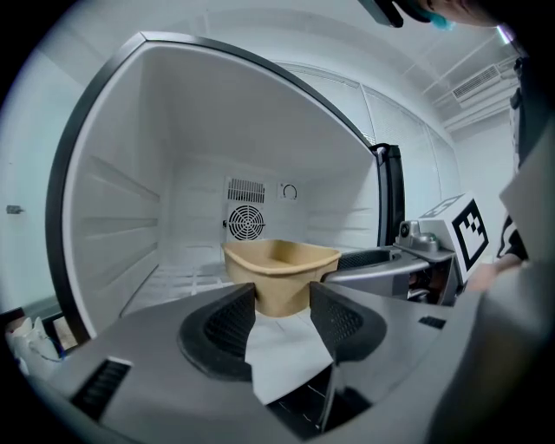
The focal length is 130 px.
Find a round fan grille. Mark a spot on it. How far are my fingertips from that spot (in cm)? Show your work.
Where the fingertips would meet: pixel (288, 281), depth ~ 11.0 cm
Round fan grille: pixel (245, 219), depth ~ 28.6 cm
Ahead = object depth - fingertip depth = 28.6 - 11.0 = 17.6 cm
Right of the fingertips ~ -8.4 cm
Down from the fingertips ~ -5.6 cm
Distance = sqrt(ahead**2 + right**2 + down**2) = sqrt(17.6**2 + (-8.4)**2 + (-5.6)**2) = 20.3 cm
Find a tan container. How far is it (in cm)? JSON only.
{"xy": [278, 277], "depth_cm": 9.0}
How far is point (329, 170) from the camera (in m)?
0.28
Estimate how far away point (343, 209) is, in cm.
28.0
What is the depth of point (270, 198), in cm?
33.2
